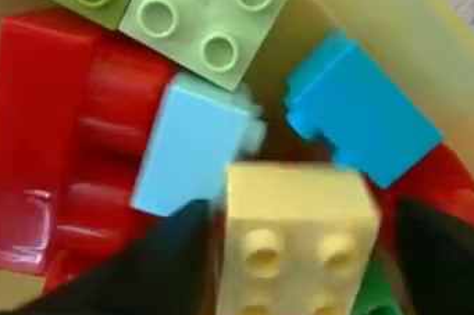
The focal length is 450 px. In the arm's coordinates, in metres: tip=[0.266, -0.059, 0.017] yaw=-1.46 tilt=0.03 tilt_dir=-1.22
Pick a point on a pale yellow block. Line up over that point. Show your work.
Pale yellow block: pixel (280, 247)
Where the gripper would land: (302, 216)
Gap right in the picture ≈ -0.008 m
Gap up in the picture ≈ 0.004 m
Picture right, in the arm's axes = (cos(yaw), sin(yaw)) = (cos(-1.46), sin(-1.46)) = (0.111, -0.994)
Picture up, in the arm's axes = (-sin(yaw), cos(yaw)) = (0.994, 0.111)
Move = gap right * picture right + gap up * picture up = -0.008 * (0.111, -0.994) + 0.004 * (0.994, 0.111) = (0.003, 0.008) m
New position = tip + move = (0.266, -0.059) + (0.003, 0.008) = (0.269, -0.051) m
Distance to move = sqrt(0.003^2 + 0.008^2) = 0.009 m
Lined up before the move (within 0.02 m)? 0.009 < 0.02, so yes
